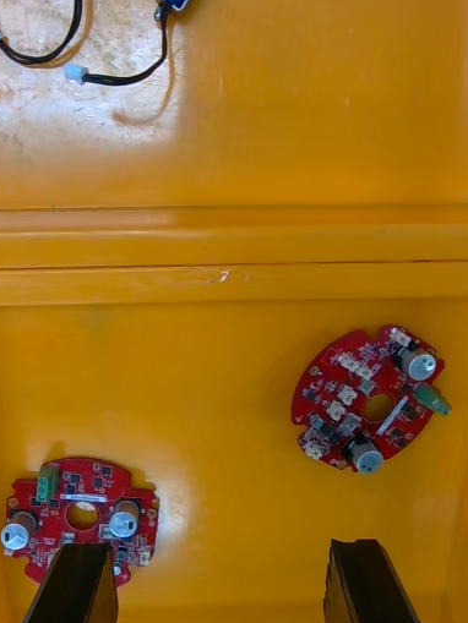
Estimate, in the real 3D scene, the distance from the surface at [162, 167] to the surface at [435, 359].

Approx. 17.4 cm.

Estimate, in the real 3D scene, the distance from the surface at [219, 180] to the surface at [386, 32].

Approx. 10.6 cm.

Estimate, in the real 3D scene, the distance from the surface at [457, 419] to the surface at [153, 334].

Approx. 19.1 cm.

